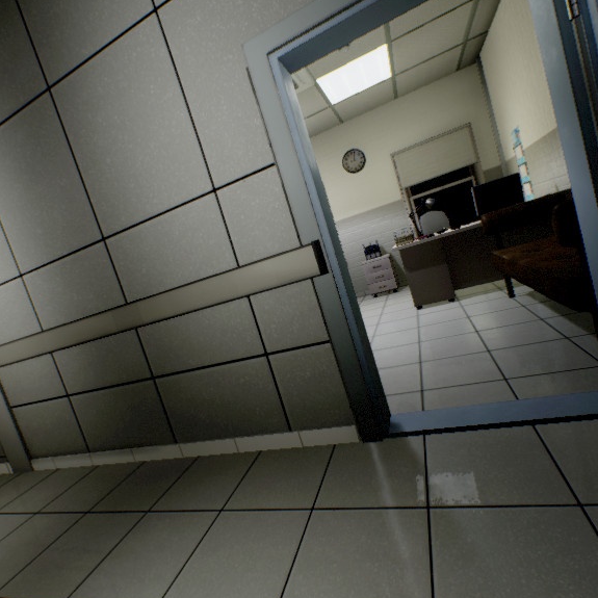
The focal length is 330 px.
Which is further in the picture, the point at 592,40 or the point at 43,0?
the point at 43,0

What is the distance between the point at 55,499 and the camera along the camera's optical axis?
2339 mm

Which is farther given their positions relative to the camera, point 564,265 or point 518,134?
point 518,134

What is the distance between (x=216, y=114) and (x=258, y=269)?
87 centimetres

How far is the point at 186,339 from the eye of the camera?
218 centimetres

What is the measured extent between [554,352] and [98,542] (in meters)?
2.92

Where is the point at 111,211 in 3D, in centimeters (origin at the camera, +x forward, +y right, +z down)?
(216, -122, -57)

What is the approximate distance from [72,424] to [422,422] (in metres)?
2.70

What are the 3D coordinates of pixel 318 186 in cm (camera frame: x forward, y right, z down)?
(177, 11, -60)

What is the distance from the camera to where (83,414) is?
2654mm

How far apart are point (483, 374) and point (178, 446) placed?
214 cm

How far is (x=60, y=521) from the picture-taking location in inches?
80.6

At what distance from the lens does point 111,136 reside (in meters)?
2.04

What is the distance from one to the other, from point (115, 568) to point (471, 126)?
693cm

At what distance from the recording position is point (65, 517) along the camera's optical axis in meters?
2.08

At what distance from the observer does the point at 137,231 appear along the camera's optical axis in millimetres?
2121

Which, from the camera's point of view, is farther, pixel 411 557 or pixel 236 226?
pixel 236 226

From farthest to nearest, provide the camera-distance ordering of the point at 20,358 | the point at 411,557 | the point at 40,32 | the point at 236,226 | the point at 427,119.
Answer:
1. the point at 427,119
2. the point at 20,358
3. the point at 40,32
4. the point at 236,226
5. the point at 411,557

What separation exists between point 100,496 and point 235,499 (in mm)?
1096

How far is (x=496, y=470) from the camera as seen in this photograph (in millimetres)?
1407

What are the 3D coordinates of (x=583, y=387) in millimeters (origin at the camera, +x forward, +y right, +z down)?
(1765, 1500, 464)

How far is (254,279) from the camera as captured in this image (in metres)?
1.87

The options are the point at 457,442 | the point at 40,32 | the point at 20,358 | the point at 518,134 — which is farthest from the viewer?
the point at 518,134
